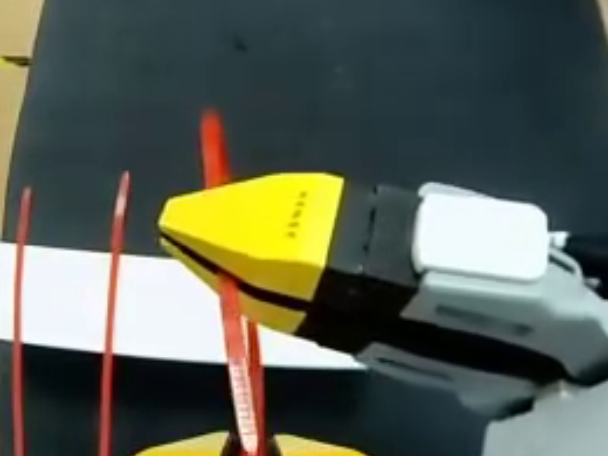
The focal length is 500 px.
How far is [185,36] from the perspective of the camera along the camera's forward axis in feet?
1.412

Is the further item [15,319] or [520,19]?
[520,19]

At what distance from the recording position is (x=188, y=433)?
1.267 ft

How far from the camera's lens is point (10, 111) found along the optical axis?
3.616ft

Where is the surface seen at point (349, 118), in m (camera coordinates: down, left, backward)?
(-0.102, -0.043, -0.451)

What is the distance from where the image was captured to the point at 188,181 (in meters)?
0.412

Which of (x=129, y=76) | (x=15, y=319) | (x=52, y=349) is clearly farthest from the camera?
(x=129, y=76)

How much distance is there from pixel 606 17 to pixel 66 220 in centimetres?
211.7

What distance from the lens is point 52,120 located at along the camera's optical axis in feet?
1.288

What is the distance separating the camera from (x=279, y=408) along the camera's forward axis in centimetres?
40.5

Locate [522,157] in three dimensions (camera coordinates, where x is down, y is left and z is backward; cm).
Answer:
(-7.3, -23.3, -48.8)

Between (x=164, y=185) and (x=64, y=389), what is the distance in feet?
0.644

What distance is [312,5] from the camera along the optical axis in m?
0.462

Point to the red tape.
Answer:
[242,384]

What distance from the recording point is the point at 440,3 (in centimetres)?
49.6

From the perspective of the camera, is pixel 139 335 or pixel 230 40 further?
pixel 230 40

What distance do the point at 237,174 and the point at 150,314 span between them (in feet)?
0.562

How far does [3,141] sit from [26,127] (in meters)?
0.883
